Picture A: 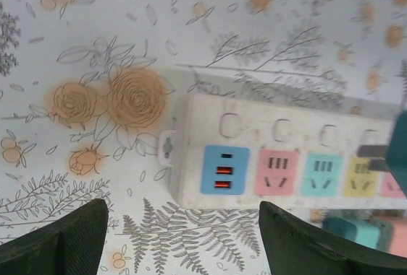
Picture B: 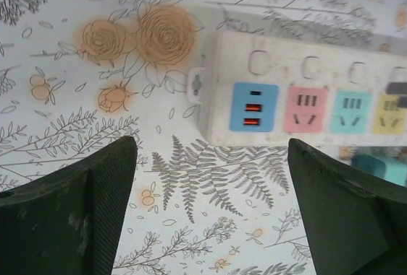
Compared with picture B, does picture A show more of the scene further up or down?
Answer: Up.
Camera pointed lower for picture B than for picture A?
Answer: Yes.
